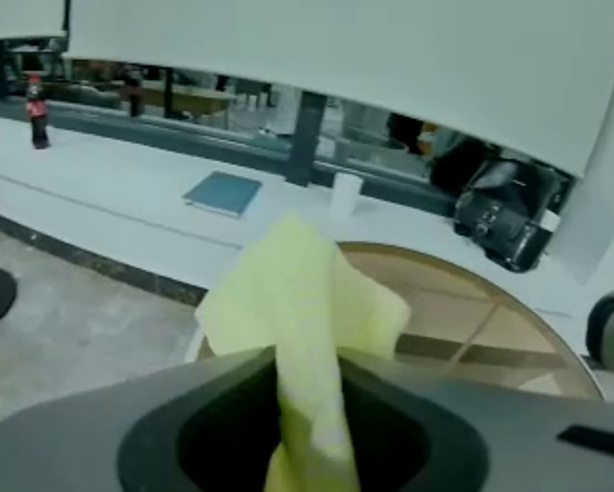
**Distance from the spot at x=469, y=50 to the yellow paper located at x=303, y=305 (metres)? Round it. Just the number.**
0.81

**Distance from the spot at x=417, y=31 to the spot at x=157, y=349 (metres)? Round it. Just the number.**
1.08

**Distance from the spot at x=289, y=33 to the spot at x=268, y=71 (metres)? Round it. Just the number.**
0.11

**Distance from the spot at x=284, y=83 to the spot at x=345, y=380 (metres)? Round it. Just the number.**
0.75

**Compare the spot at x=157, y=349 with the yellow paper located at x=303, y=305: which one is closer to the camera?**
yellow paper located at x=303, y=305

**Camera distance of the spot at x=417, y=31 (metres)? Round it. Just the number.**
0.57

**depth of the spot at x=268, y=71
(Unit: metres) Round it. Just the number.**
0.66

